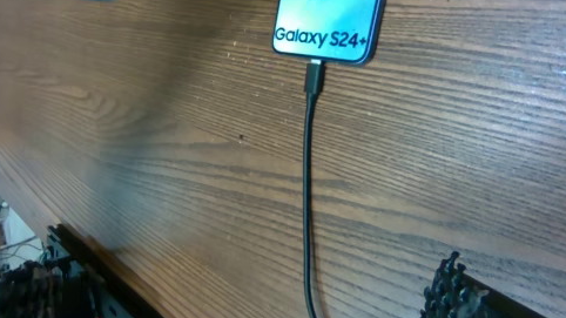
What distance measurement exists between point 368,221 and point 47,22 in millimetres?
541

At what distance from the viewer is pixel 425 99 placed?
0.732 ft

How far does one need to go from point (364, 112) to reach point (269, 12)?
10.8cm

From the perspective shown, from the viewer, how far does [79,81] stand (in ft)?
1.553

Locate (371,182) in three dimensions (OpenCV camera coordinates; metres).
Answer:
(0.055, 0.014, 0.246)

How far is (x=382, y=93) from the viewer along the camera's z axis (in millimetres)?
237

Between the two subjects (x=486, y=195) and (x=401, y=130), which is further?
(x=401, y=130)

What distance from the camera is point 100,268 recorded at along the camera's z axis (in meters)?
0.453

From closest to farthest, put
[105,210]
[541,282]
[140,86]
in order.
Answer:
[541,282]
[140,86]
[105,210]

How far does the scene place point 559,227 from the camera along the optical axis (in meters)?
0.193

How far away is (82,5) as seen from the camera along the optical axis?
45.1 cm

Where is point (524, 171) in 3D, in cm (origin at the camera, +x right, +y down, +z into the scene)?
(11.8, 0.6, 19.9)

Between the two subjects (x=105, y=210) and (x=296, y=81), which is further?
(x=105, y=210)

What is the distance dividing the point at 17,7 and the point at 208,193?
0.544 m

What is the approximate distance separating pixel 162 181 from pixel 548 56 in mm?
320

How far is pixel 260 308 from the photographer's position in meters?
0.312

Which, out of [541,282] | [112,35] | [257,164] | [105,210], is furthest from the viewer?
[105,210]

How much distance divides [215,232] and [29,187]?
460mm

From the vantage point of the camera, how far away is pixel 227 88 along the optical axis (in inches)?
12.37

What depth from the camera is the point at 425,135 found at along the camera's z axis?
225 mm

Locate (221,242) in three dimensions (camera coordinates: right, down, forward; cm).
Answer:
(-5.4, 7.3, 33.3)

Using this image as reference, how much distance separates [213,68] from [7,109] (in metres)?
0.556

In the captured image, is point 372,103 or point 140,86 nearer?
point 372,103
